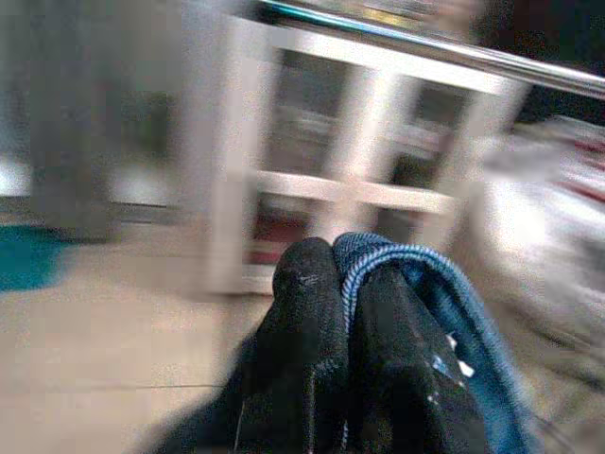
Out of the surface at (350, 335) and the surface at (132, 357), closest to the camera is the surface at (350, 335).
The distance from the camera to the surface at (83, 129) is 102.0 centimetres.
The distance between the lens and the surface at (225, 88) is 86.5 centimetres.
